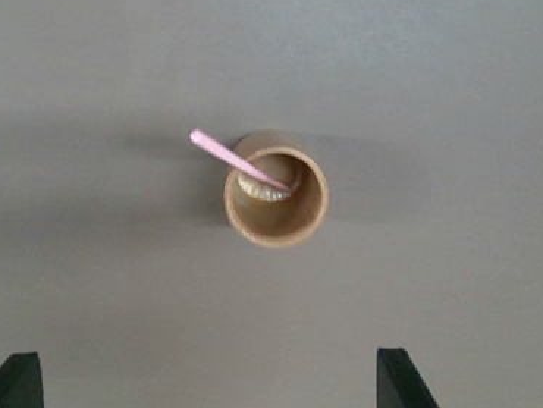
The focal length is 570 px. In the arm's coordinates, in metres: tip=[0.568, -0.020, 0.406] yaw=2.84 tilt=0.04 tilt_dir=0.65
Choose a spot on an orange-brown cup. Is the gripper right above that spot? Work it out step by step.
Orange-brown cup: pixel (276, 197)
Going straight down, the gripper lands at: (238, 176)
Error right in the picture ≈ 0.034 m
Error up in the picture ≈ -0.042 m
Picture right, in the arm's axes = (cos(yaw), sin(yaw)) = (cos(2.84), sin(2.84)) = (-0.955, 0.297)
Picture up, in the arm's axes = (-sin(yaw), cos(yaw)) = (-0.297, -0.955)
Move = error right × picture right + error up × picture up = 0.034 × (-0.955, 0.297) + (-0.042) × (-0.297, -0.955) = (-0.020, 0.050) m
Target = tip + move = (0.568, -0.020) + (-0.020, 0.050) = (0.548, 0.030) m
Distance to move = √((-0.020)² + 0.050²) = 0.054 m
Lined up (within 0.02 m)? 0.054 ≥ 0.02, so no
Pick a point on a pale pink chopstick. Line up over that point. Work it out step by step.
Pale pink chopstick: pixel (237, 159)
Going straight down, the gripper lands at: (238, 176)
Error right in the picture ≈ -0.001 m
Error up in the picture ≈ 0.016 m
Picture right, in the arm's axes = (cos(yaw), sin(yaw)) = (cos(2.84), sin(2.84)) = (-0.955, 0.297)
Picture up, in the arm's axes = (-sin(yaw), cos(yaw)) = (-0.297, -0.955)
Move = error right × picture right + error up × picture up = -0.001 × (-0.955, 0.297) + 0.016 × (-0.297, -0.955) = (-0.004, -0.016) m
Target = tip + move = (0.568, -0.020) + (-0.004, -0.016) = (0.564, -0.036) m
Distance to move = √((-0.004)² + (-0.016)²) = 0.016 m
Lined up to begin with (within 0.02 m)? 0.016 < 0.02, so yes
